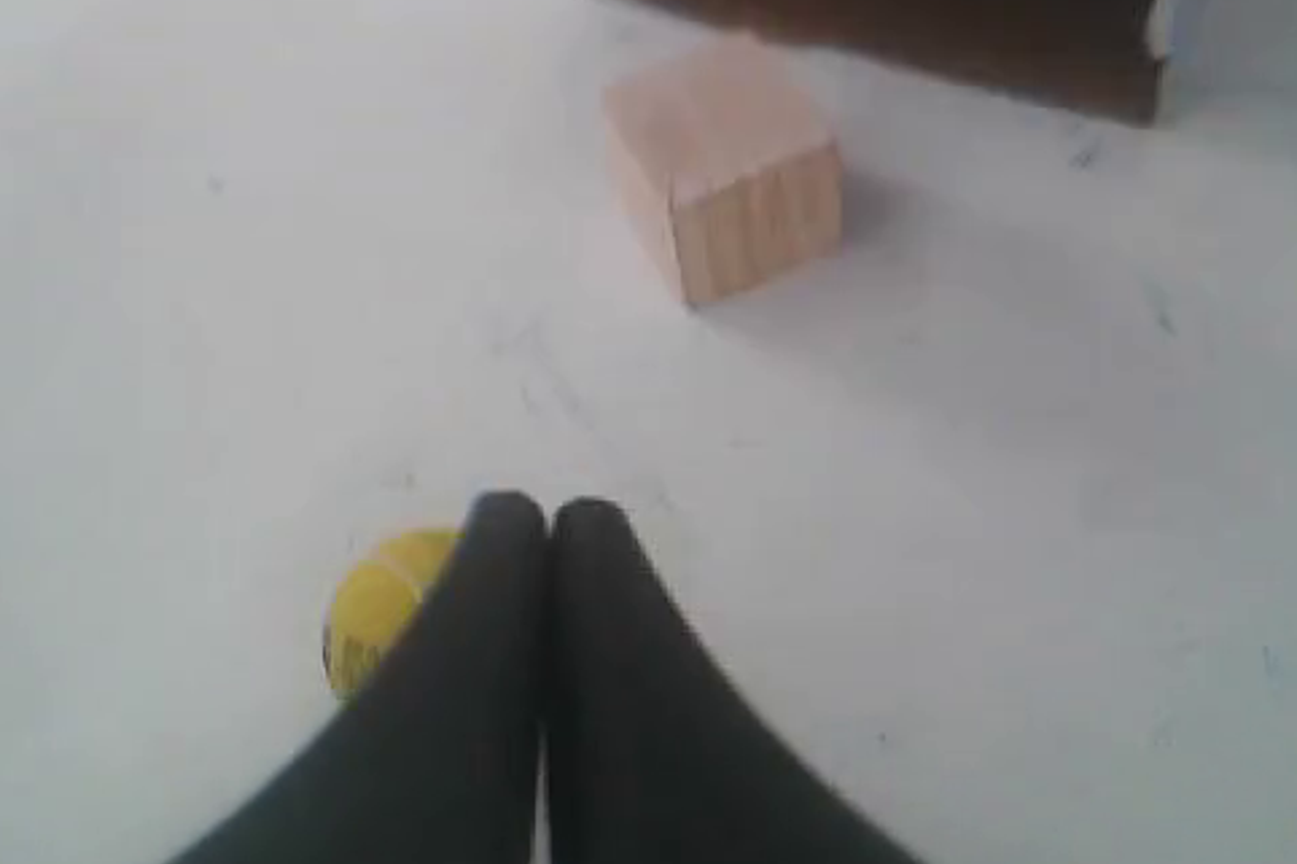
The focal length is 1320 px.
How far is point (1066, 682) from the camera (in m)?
0.363
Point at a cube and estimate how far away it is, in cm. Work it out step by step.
Position in the image: (722, 146)
Edge pixels: (681, 57), (772, 276)
Size in the image = sqrt((772 - 681)**2 + (276 - 57)**2) = 237 px
Actual size ~ 8.1 cm
Distance from the camera = focal length * actual size / size in the image = 1320 * 8.1 / 237 = 45.1 cm
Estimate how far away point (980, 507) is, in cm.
39.7
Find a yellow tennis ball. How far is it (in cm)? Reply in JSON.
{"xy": [380, 596], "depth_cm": 35.6}
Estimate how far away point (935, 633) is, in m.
0.377
